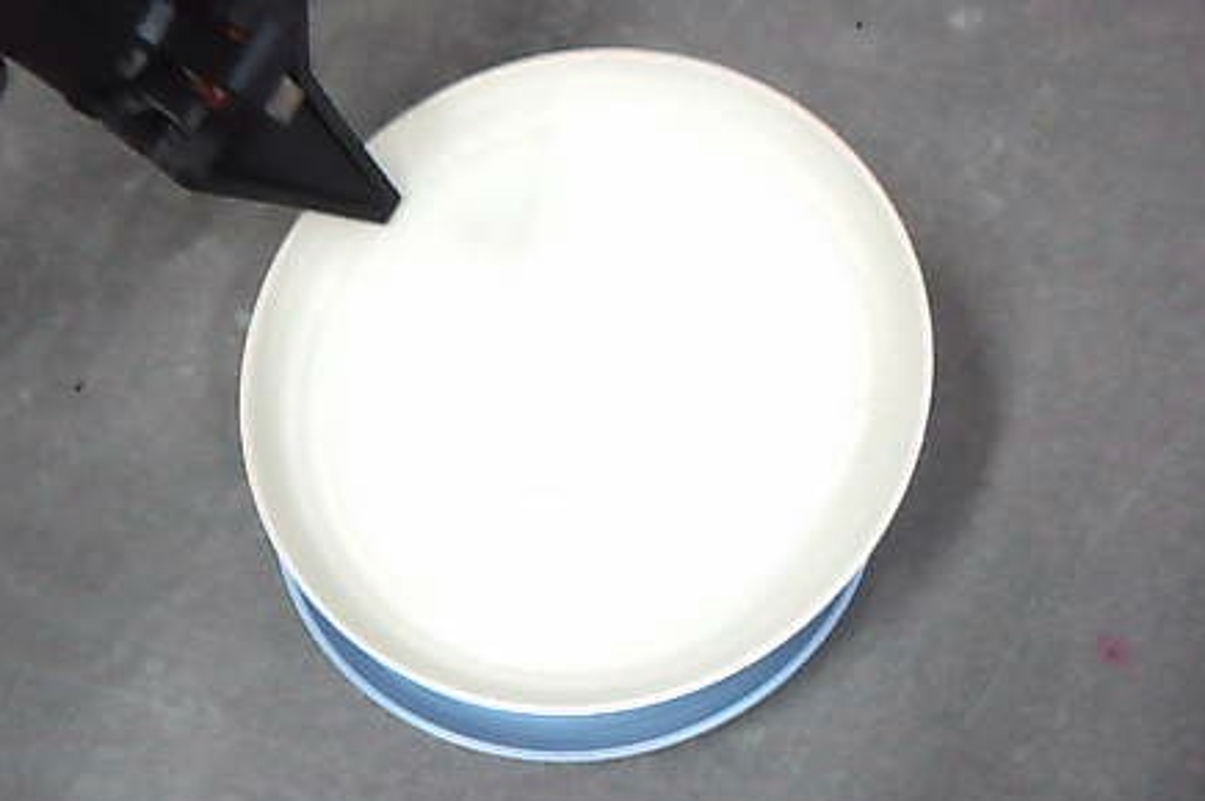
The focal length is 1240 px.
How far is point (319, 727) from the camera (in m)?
0.41
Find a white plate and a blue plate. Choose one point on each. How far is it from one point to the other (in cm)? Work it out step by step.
White plate: pixel (584, 421), depth: about 39.5 cm
Blue plate: pixel (592, 738), depth: about 37.9 cm
Offset across the image: about 9.9 cm
Depth offset = 39.5 - 37.9 = 1.6 cm
Total distance = sqrt(offset across the image^2 + depth offset^2) = sqrt(9.9^2 + 1.6^2) = 10.0 cm
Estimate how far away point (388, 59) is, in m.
0.53
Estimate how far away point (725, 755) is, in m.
0.39
